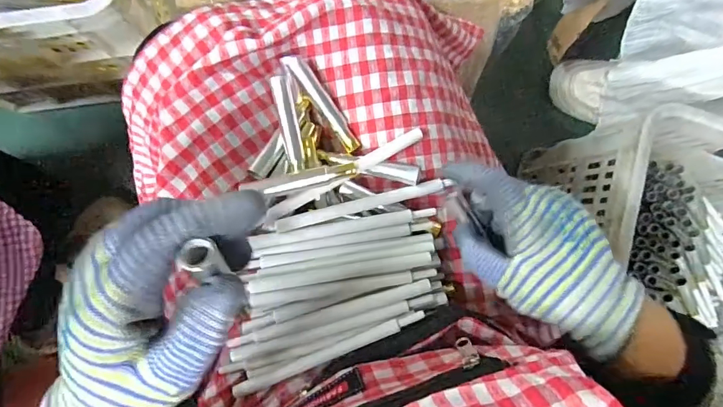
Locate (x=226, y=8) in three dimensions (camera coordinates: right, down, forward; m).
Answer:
(-0.112, -0.162, 0.336)

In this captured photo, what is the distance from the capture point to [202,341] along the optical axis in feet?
0.568

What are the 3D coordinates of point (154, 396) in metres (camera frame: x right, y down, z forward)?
(-0.089, 0.083, 0.181)

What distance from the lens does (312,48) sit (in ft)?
1.119

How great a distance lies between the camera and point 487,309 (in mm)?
341

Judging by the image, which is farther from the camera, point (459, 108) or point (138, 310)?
point (459, 108)

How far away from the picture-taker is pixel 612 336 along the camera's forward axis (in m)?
0.282

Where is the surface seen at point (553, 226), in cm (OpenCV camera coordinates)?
(12.7, 1.5, 28.4)

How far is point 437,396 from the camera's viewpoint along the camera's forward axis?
21.7 cm

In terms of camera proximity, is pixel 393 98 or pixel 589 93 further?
pixel 589 93

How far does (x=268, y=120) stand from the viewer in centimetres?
33.2

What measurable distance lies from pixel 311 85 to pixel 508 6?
0.310 metres

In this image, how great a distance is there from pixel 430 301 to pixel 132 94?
0.983 feet

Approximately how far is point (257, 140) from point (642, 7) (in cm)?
49.1

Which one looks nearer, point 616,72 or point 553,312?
point 553,312

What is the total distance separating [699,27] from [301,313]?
563 mm

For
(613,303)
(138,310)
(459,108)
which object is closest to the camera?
(138,310)

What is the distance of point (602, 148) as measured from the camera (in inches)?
21.88

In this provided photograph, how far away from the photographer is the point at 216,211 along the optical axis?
0.570 feet

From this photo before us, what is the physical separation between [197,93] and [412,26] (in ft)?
0.619

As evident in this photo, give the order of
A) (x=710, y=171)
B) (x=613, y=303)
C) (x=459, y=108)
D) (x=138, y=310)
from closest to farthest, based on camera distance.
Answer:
(x=138, y=310), (x=613, y=303), (x=459, y=108), (x=710, y=171)

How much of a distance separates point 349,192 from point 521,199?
129mm

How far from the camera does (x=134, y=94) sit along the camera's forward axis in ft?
1.126
